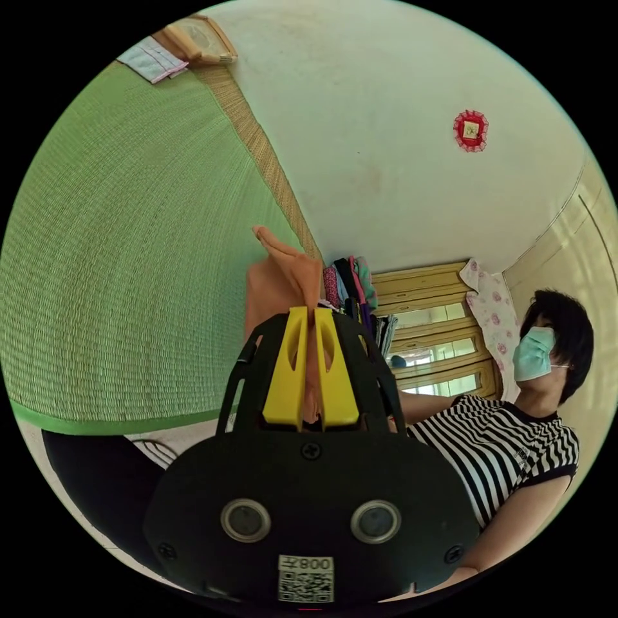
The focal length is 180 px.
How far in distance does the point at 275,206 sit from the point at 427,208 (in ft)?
4.877

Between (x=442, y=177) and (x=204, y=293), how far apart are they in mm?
1861

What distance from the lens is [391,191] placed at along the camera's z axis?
1238mm

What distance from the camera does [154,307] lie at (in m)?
0.261

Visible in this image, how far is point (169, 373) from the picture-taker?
0.883 feet

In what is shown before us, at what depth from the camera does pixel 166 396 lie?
247 mm

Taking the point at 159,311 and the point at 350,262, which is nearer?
the point at 159,311

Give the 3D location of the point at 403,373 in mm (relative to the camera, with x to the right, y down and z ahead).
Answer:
(1268, 788, 2203)

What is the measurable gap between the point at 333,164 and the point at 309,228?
0.702 m

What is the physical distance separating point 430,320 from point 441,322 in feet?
0.578

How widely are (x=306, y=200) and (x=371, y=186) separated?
1.805 feet

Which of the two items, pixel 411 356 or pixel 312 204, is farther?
pixel 411 356

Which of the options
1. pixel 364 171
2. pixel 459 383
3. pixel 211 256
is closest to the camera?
pixel 211 256

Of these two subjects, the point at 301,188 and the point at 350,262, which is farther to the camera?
the point at 350,262

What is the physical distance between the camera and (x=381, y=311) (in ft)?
7.924

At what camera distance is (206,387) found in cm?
35.0

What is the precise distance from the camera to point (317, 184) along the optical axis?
1.201m

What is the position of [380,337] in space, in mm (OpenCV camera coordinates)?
(767, 240, 1892)

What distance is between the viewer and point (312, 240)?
1.751 meters

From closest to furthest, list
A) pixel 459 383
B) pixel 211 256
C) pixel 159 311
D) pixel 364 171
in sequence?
1. pixel 159 311
2. pixel 211 256
3. pixel 364 171
4. pixel 459 383

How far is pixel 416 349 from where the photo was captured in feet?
7.302

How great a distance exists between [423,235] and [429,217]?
0.310 meters

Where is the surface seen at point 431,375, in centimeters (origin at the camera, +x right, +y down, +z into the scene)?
(166.7, 82.6, 209.2)
